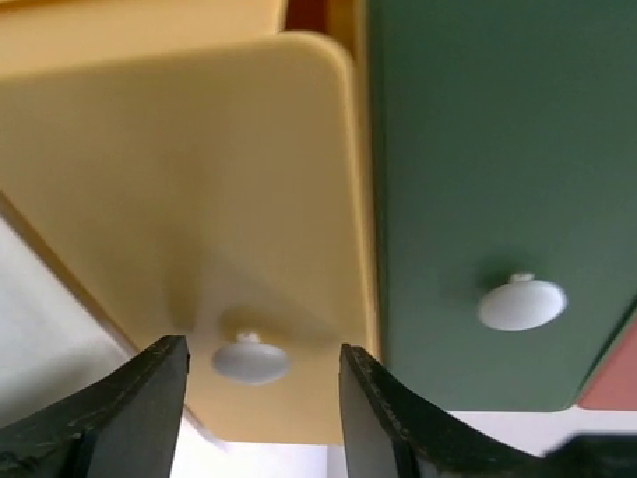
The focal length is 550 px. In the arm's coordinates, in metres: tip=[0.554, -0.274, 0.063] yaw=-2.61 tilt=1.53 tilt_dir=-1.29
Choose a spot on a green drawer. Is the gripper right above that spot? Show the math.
Green drawer: at (549, 85)
Spot straight below the gripper: (258, 354)
Gap right in the picture ≈ -0.064 m, ignoring height (the point only appears right of the landing spot because of the viewpoint)
Gap up in the picture ≈ 0.024 m
Picture right, in the arm's axes = (cos(yaw), sin(yaw)) = (cos(-2.61), sin(-2.61)) = (-0.862, -0.507)
Picture up, in the arm's axes = (-sin(yaw), cos(yaw)) = (0.507, -0.862)
Move = gap right × picture right + gap up × picture up = -0.064 × (-0.862, -0.507) + 0.024 × (0.507, -0.862) = (0.067, 0.012) m
New position = tip + move = (0.554, -0.274) + (0.067, 0.012) = (0.621, -0.262) m
Length of the move = √(0.067² + 0.012²) = 0.068 m
Lined up (within 0.02 m)? 0.068 ≥ 0.02, so no
